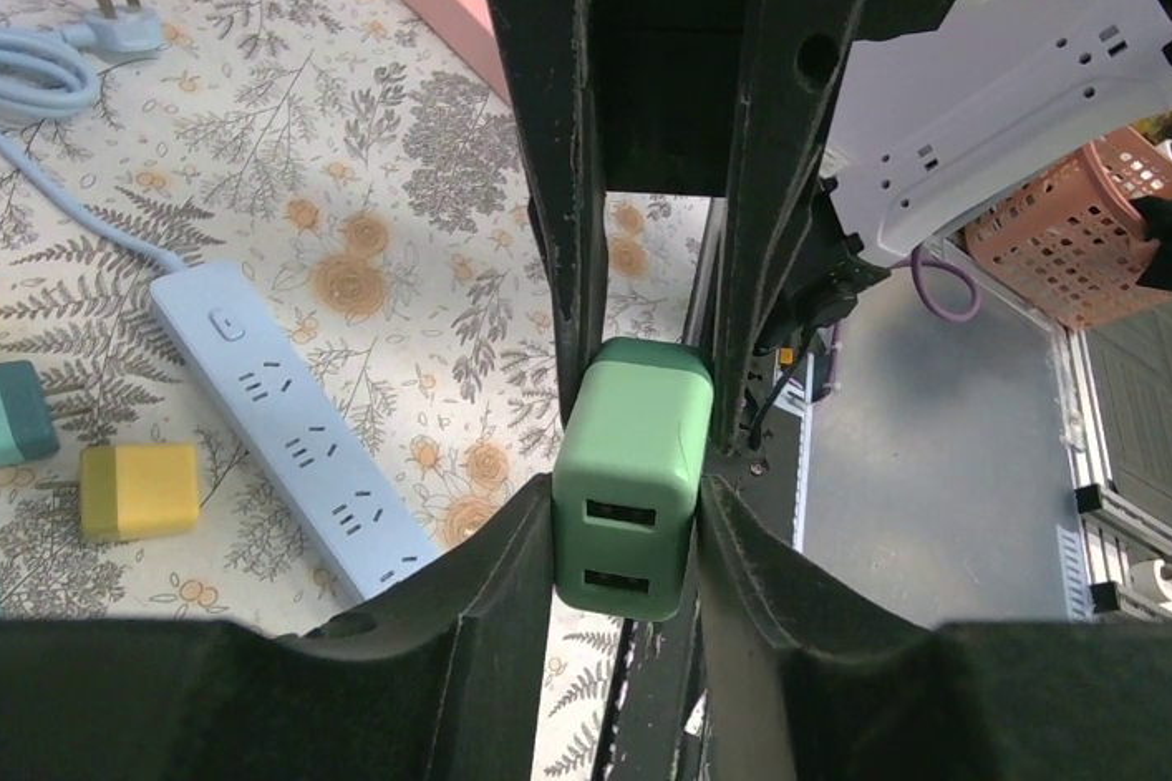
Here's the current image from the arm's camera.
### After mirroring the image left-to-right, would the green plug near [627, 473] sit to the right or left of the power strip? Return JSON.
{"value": "left"}

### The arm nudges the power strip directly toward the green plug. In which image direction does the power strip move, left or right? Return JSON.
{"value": "right"}

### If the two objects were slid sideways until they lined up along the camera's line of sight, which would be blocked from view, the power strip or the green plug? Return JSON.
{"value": "the power strip"}

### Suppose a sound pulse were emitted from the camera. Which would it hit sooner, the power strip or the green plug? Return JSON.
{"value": "the green plug"}

